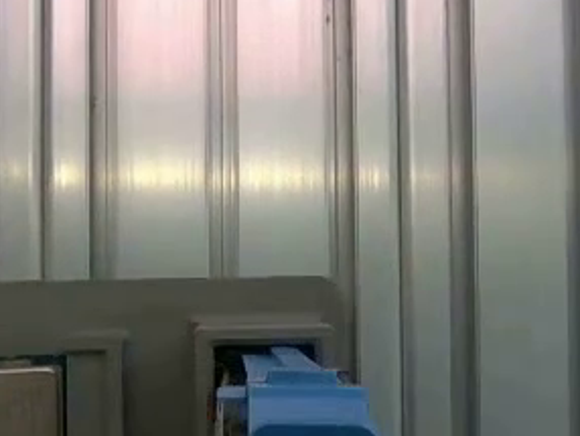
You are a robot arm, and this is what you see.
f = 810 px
3D dist the spot at pixel column 560, row 274 to the spot at pixel column 305, row 220: 8.8 centimetres.
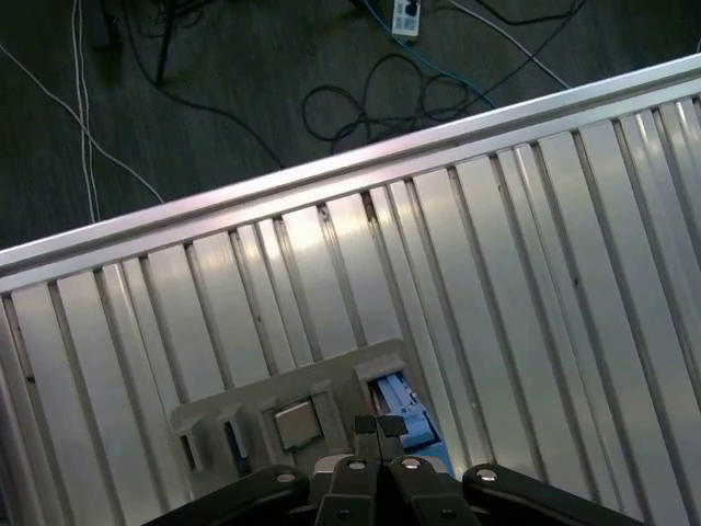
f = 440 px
3D dist the spot at pixel column 278, row 130 to the spot at pixel column 42, row 250: 92.7 centimetres.
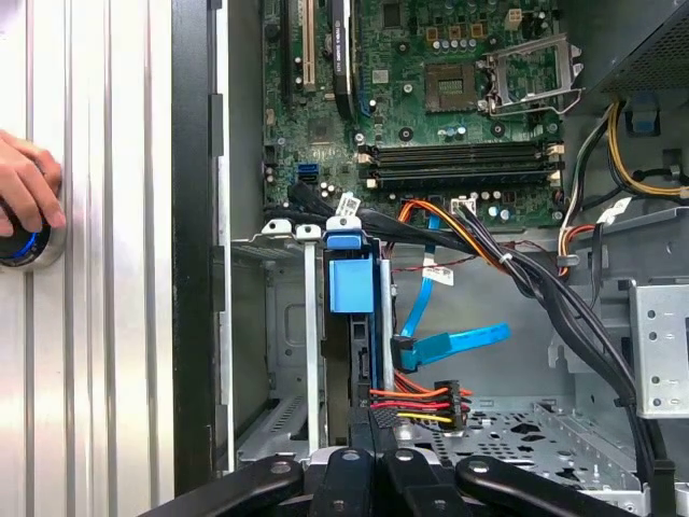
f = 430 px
3D dist the spot at pixel column 378, row 457 to the spot at pixel column 163, row 406: 31.9 centimetres.
